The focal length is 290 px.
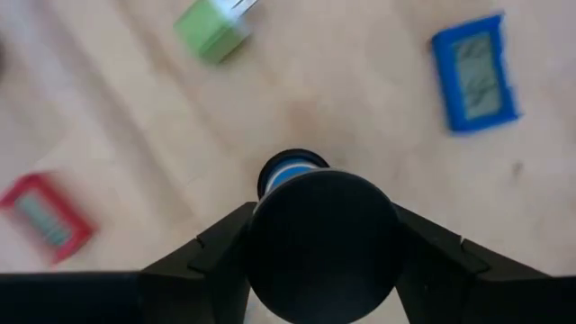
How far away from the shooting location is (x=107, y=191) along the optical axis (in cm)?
22.2

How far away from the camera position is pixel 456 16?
0.589 feet

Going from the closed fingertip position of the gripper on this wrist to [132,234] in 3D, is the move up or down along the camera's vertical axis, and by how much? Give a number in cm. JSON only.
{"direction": "down", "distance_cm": 3.7}

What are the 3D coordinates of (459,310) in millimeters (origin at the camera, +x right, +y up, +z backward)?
(36, -31, -62)

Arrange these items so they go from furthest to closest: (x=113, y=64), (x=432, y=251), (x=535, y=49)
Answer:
(x=113, y=64), (x=535, y=49), (x=432, y=251)

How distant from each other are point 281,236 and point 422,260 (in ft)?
0.12

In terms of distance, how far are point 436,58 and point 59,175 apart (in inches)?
11.08

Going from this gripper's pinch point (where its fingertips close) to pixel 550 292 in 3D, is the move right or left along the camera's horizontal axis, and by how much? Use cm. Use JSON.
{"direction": "right", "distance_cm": 2.8}

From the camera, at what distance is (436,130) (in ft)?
0.62

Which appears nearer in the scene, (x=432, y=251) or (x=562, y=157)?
(x=432, y=251)

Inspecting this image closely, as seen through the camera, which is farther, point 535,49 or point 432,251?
point 535,49

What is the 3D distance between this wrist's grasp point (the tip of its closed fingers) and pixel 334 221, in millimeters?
25

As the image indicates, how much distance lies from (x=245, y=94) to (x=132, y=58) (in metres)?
0.09

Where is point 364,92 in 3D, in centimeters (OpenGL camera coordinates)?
(4.9, 4.6, -19.2)

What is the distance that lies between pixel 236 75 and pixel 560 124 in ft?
0.69

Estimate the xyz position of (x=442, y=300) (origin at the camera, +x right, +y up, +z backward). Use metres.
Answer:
(0.036, -0.032, -0.068)

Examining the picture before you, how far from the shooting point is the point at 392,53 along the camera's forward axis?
0.612 feet

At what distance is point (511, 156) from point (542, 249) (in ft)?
0.22

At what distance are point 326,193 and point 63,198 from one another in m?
0.23

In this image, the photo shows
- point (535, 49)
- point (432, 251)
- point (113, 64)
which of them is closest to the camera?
point (432, 251)

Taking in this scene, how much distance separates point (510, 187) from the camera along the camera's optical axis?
0.624 feet

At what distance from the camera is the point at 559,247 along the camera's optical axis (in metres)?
0.19

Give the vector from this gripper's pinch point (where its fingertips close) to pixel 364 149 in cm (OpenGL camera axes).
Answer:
(4.1, 2.7, -8.8)

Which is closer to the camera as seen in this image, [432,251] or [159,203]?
[432,251]

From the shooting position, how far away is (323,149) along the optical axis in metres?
0.20

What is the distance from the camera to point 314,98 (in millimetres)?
196

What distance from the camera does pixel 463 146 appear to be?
0.623 feet
